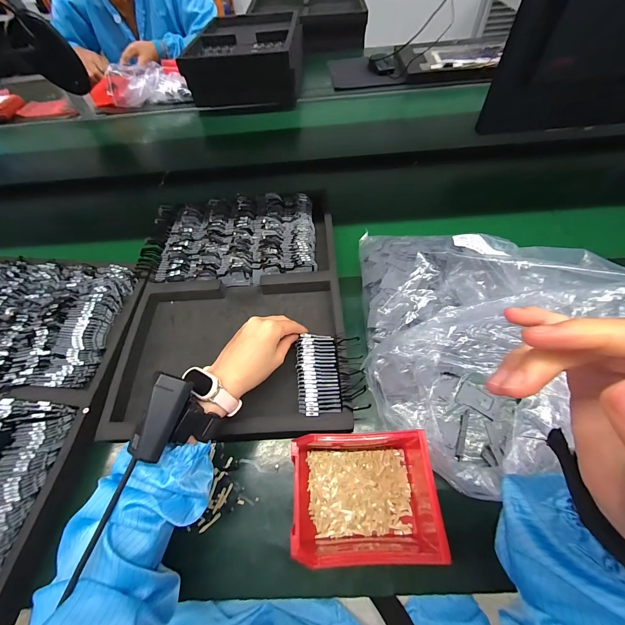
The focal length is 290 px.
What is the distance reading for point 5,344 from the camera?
40.5cm

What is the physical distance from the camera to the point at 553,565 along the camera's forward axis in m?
0.190

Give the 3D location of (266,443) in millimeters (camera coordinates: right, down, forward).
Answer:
(-57, 165, 363)

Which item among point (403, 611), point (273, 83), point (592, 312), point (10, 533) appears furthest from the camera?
point (273, 83)

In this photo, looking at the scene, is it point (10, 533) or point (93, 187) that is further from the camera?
point (93, 187)

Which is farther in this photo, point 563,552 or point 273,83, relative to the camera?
point 273,83

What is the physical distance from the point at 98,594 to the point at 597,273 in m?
0.493

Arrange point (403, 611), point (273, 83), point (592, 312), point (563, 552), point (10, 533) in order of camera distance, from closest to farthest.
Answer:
point (563, 552), point (592, 312), point (10, 533), point (403, 611), point (273, 83)

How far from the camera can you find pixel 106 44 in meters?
1.061

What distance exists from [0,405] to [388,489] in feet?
1.575

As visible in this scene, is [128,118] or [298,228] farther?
[128,118]

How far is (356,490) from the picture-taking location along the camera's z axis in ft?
1.043

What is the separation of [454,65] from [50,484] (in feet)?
4.034

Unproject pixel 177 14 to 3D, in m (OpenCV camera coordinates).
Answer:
(-0.467, -1.034, 1.001)

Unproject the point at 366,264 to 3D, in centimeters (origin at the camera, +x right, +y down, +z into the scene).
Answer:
(8.7, -7.8, 46.5)

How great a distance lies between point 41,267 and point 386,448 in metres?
0.590

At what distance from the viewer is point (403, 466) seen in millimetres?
334

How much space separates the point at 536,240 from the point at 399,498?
0.542 m

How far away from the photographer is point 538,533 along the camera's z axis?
0.685 ft

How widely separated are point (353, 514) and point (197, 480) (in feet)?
0.548

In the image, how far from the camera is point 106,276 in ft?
1.483

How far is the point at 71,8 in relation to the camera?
996mm

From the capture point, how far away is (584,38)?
18.12 inches
